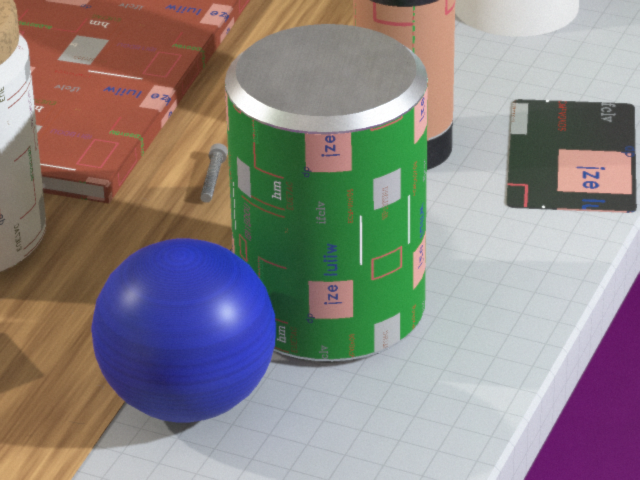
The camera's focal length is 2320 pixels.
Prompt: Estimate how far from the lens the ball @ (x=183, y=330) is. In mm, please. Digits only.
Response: 807

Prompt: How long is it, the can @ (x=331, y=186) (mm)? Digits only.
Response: 127

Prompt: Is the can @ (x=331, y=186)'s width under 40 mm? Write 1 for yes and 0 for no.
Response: 0

